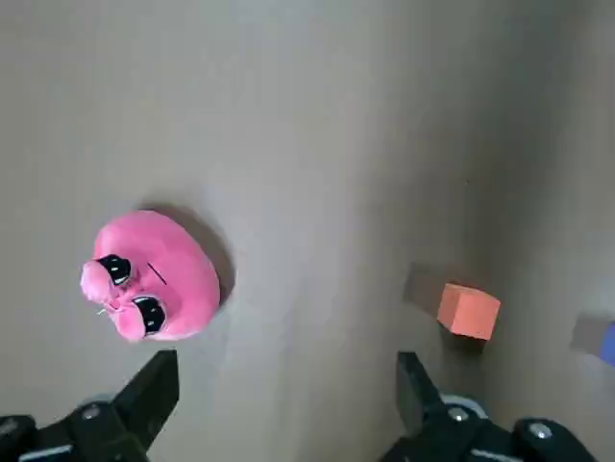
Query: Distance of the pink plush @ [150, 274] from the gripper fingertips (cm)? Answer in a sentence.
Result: From the fingertips, the distance to the pink plush @ [150, 274] comes to 35.7 cm.
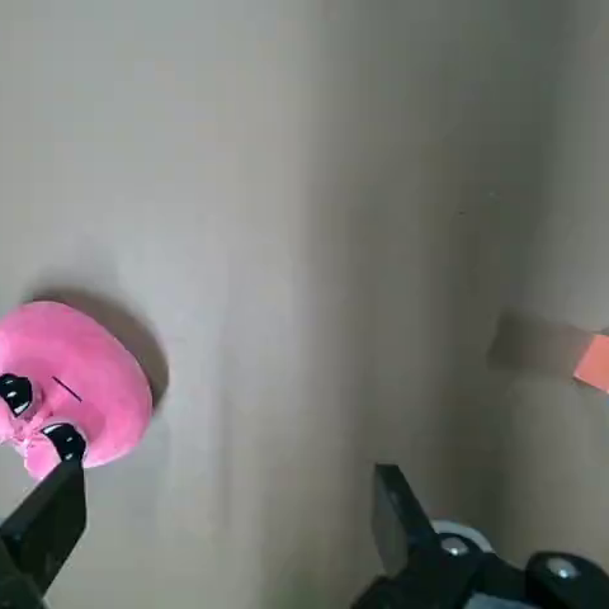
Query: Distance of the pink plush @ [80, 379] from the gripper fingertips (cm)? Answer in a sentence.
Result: From the fingertips, the distance to the pink plush @ [80, 379] comes to 36.7 cm.
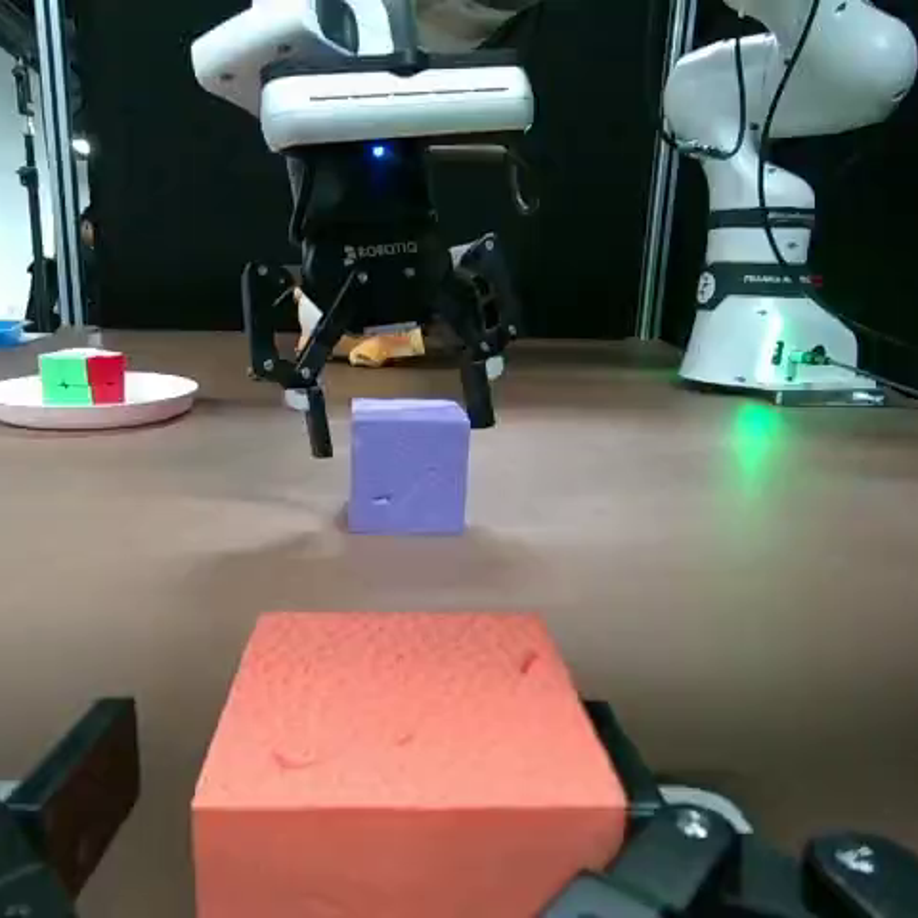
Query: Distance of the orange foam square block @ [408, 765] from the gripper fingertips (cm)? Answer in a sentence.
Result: From the fingertips, the distance to the orange foam square block @ [408, 765] comes to 4.7 cm.
